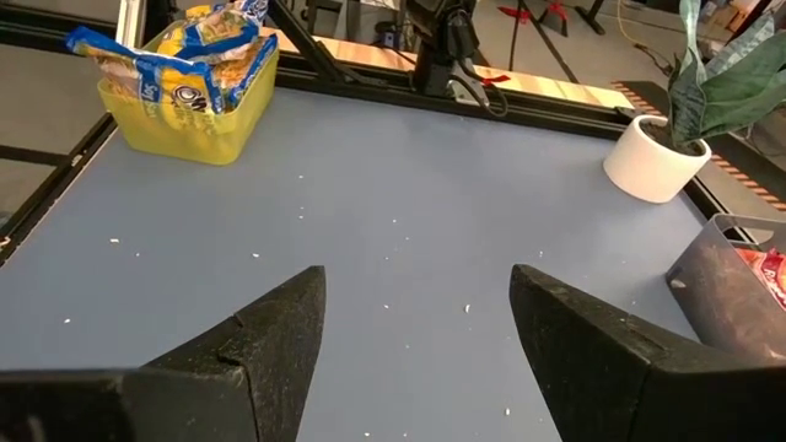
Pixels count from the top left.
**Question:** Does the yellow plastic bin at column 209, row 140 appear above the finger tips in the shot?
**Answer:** yes

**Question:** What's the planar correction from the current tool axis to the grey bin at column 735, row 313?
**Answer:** right: 28.1 cm; down: 13.7 cm

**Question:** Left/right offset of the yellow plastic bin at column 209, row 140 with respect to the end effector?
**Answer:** left: 18.0 cm

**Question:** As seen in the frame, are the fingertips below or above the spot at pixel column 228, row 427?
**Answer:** above

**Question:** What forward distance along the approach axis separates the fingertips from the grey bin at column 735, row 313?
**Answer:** approx. 18.9 cm

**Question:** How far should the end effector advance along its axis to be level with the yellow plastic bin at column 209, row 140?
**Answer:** approx. 27.8 cm

